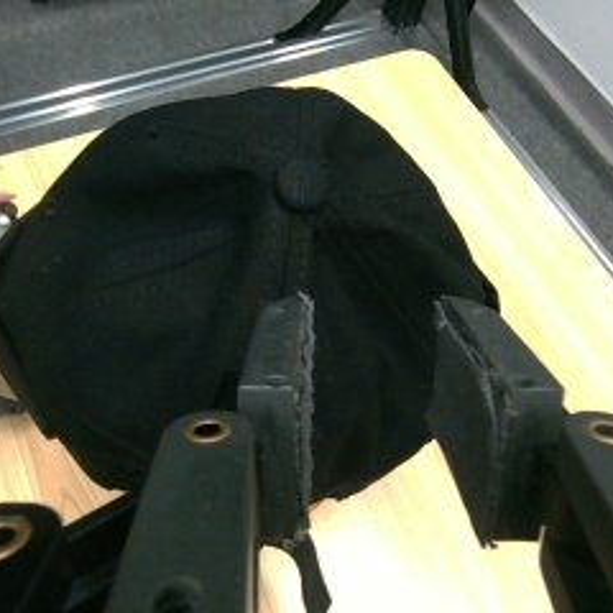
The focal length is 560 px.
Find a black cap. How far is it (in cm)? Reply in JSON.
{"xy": [246, 197], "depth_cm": 16.9}
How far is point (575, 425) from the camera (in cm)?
7.0
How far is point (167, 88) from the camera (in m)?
1.319
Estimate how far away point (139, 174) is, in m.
0.184
